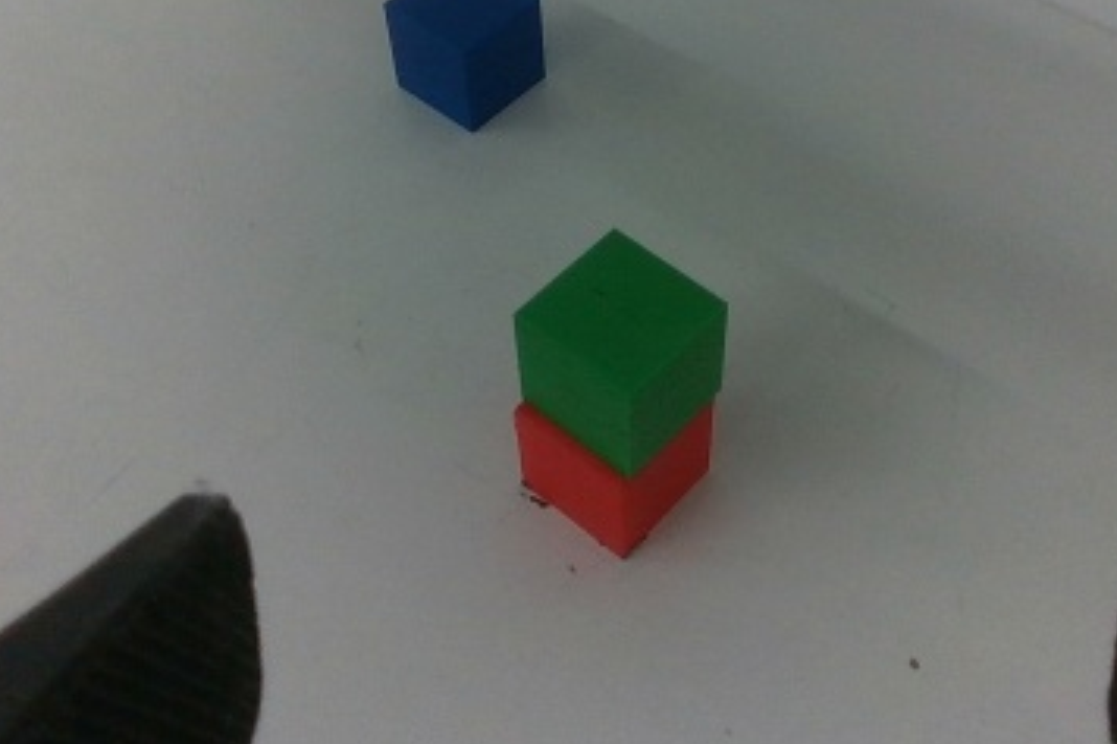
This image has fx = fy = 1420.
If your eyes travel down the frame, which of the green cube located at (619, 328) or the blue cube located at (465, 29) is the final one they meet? the green cube
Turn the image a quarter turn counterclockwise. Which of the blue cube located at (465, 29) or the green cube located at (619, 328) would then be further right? the green cube
